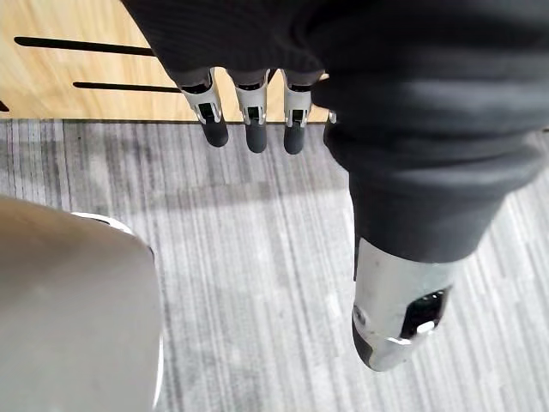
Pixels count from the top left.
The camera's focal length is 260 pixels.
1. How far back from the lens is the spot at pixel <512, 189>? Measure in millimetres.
60
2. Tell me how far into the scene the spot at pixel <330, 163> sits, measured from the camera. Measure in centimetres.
66.1
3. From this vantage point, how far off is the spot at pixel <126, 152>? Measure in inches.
19.9
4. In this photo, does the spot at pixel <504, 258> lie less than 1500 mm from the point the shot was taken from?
Yes.
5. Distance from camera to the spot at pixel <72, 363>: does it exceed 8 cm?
Yes.
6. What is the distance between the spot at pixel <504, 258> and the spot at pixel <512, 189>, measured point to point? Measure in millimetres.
1004
